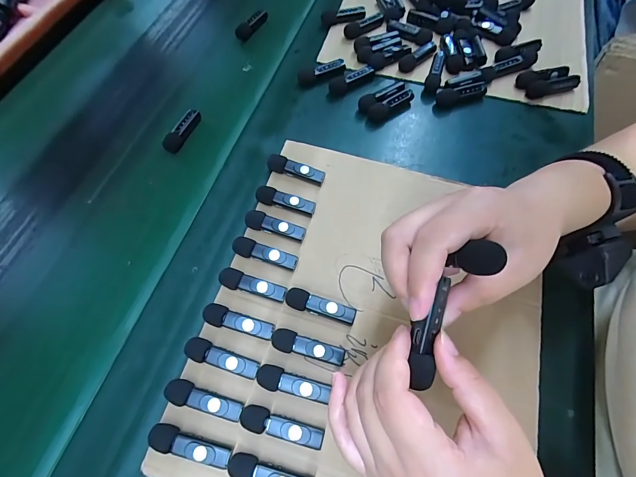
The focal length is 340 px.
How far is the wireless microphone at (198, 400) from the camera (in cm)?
28.0
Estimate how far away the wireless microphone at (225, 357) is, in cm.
29.4
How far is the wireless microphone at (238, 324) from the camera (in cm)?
30.7
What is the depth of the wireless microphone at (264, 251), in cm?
33.5
